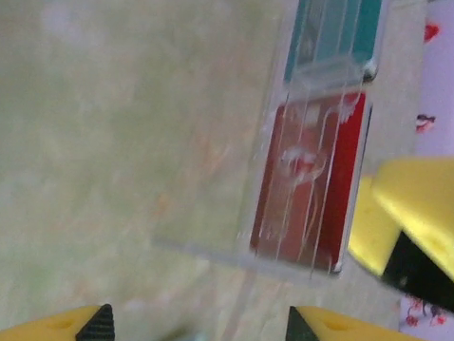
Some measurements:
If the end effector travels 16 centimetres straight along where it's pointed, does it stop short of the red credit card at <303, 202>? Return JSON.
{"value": false}
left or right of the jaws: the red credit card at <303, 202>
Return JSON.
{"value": "right"}
